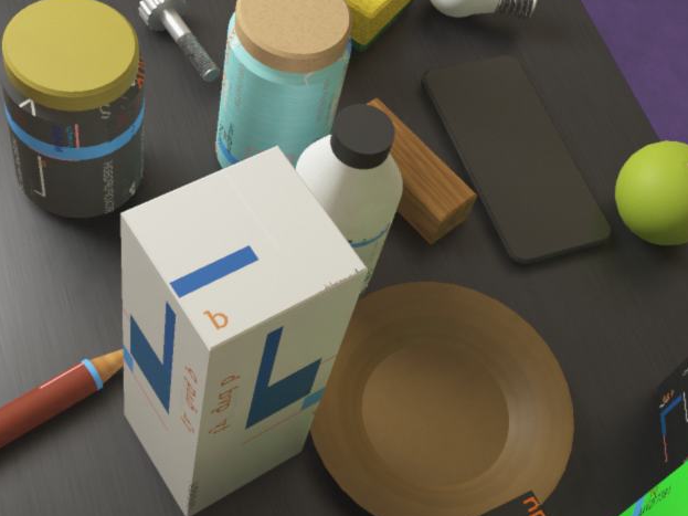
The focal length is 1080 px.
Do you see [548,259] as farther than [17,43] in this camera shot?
Yes

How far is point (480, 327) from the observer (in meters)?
0.628

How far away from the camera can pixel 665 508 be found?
48.0 centimetres

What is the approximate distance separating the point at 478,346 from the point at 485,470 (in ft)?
0.242

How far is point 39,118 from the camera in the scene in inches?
21.75

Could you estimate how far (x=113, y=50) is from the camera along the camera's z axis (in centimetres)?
55.5

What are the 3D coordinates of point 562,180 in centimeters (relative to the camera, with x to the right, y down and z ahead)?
(14.2, -5.0, 69.8)

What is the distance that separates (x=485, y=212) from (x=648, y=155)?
107 millimetres

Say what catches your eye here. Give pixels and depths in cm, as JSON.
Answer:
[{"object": "jar", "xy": [282, 66], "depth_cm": 56.1}, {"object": "bolt", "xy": [169, 18], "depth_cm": 69.6}, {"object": "marker", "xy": [39, 404], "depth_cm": 55.7}]

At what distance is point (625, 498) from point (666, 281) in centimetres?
15.2

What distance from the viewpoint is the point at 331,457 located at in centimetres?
56.7

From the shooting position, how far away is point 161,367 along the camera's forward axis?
18.14 inches

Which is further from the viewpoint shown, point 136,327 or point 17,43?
point 17,43

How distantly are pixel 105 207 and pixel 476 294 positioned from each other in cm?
22.0

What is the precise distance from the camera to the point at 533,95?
2.398 feet

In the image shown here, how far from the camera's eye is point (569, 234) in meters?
0.677

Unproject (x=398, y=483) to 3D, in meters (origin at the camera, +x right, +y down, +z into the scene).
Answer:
(0.029, 0.120, 0.576)
